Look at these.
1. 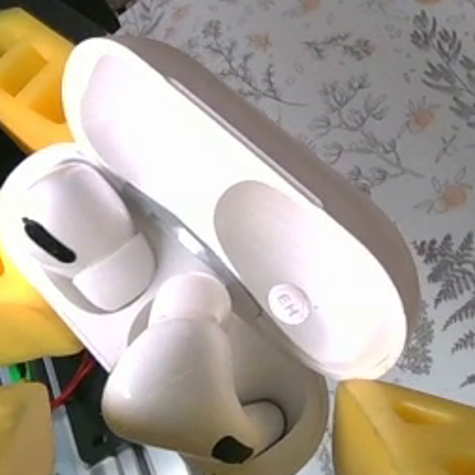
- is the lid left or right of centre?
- right
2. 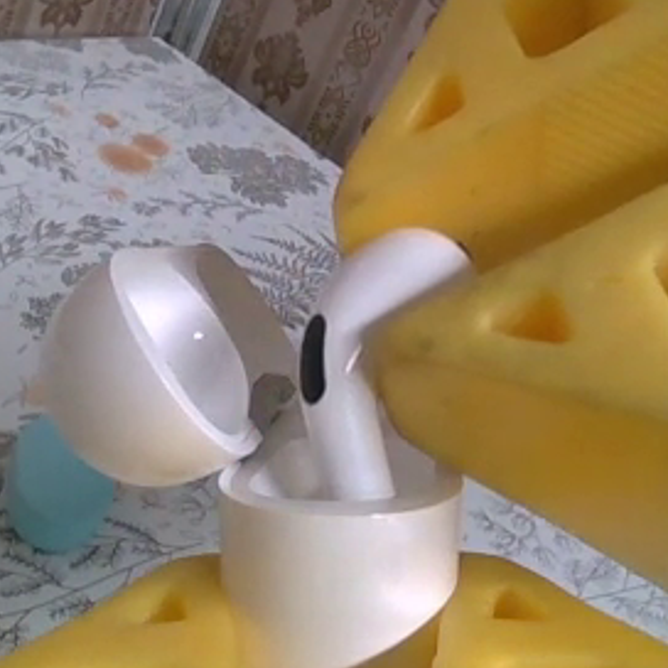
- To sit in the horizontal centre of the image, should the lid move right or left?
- right
